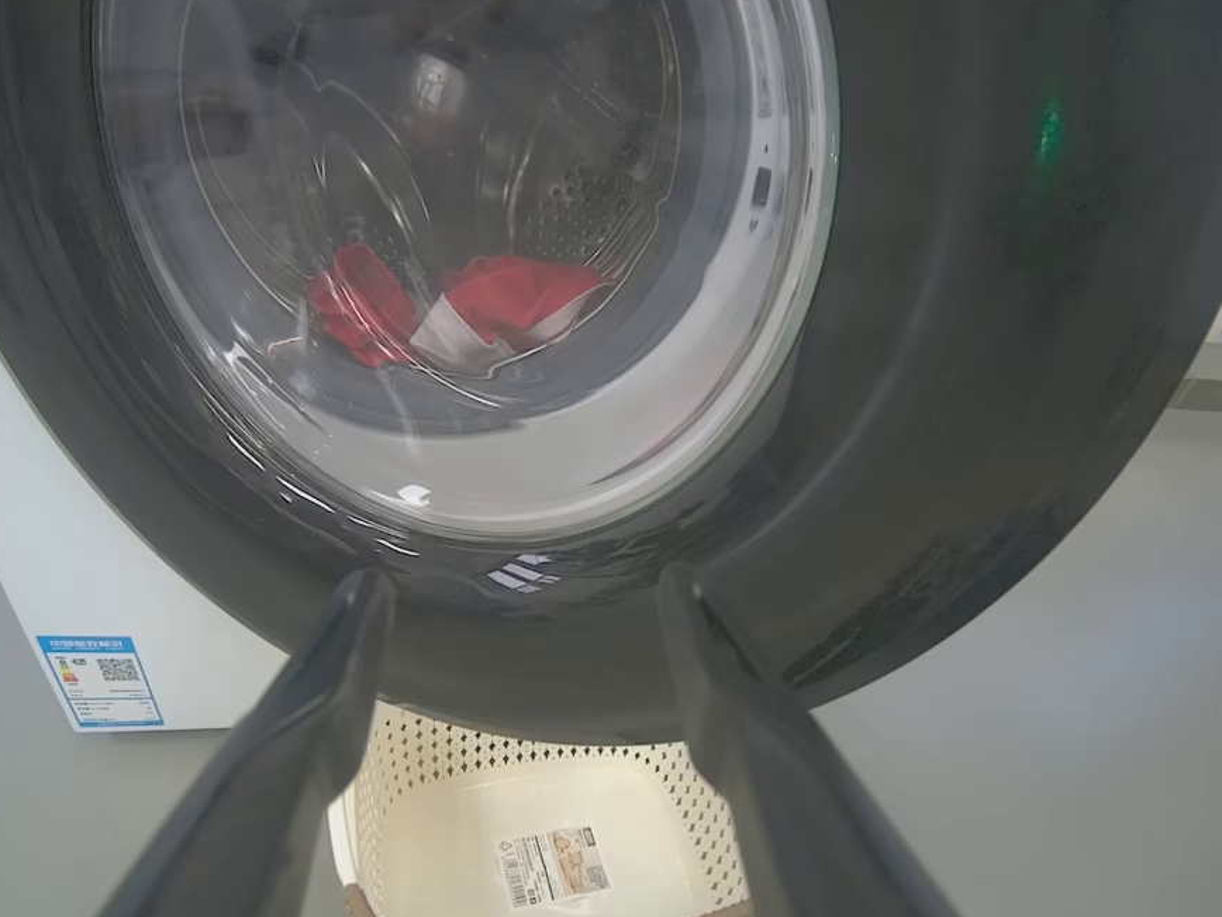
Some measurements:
**Can u tell how long the warning sticker at pixel 552,862 is
(in centimeters) Leave out the unit.**
7.4

